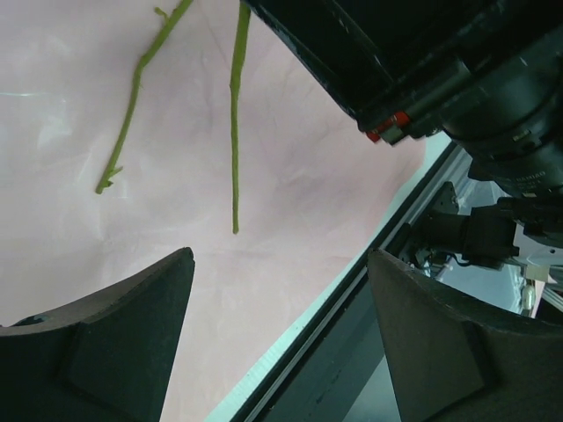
Along the approach axis only, how far from the fingertips to the stem near (172, 19), in cm? Reply in plain English.
Answer:
Around 22.3 cm forward.
On which side, left or right, of the fingers is the stem near (172, 19)? Reply in plain English.
Answer:
Confirmed: left.
